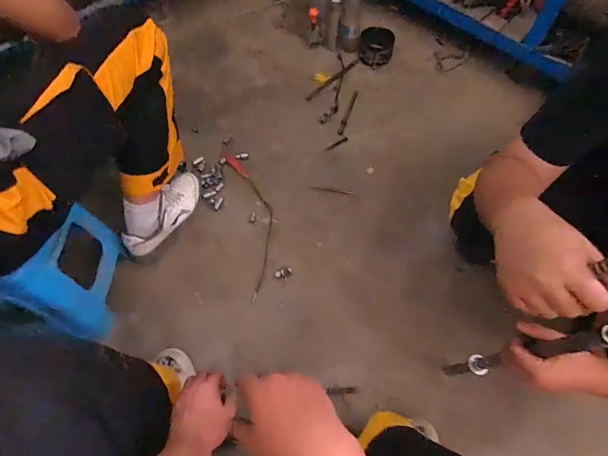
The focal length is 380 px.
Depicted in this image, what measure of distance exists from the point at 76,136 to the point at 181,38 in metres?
0.974

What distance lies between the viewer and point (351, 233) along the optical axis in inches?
45.81

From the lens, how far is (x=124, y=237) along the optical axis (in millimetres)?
984

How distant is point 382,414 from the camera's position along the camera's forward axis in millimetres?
673

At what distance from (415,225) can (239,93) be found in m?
0.780

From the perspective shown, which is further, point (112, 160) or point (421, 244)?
point (421, 244)

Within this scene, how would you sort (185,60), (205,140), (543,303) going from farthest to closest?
(185,60) → (205,140) → (543,303)

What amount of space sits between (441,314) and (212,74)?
112.2 centimetres

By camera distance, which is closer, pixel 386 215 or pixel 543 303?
pixel 543 303

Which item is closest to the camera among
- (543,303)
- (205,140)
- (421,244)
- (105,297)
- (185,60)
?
(543,303)

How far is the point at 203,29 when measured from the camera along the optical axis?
1584 millimetres

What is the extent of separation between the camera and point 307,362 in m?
1.022

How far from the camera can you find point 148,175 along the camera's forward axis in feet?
2.962

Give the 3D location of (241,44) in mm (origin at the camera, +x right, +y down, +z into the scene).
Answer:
(-250, -734, 1513)

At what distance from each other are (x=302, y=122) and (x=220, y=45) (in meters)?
0.507

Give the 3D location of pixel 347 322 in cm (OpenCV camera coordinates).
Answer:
(12.4, 26.5, 106.7)

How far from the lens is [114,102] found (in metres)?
0.739

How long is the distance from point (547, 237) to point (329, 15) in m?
1.343

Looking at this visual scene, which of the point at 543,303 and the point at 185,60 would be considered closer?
the point at 543,303

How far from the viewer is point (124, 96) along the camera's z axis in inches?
29.72

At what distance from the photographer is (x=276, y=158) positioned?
1.263m

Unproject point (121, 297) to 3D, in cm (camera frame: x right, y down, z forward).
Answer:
(-45.7, 17.3, 95.0)

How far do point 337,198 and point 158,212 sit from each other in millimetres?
544
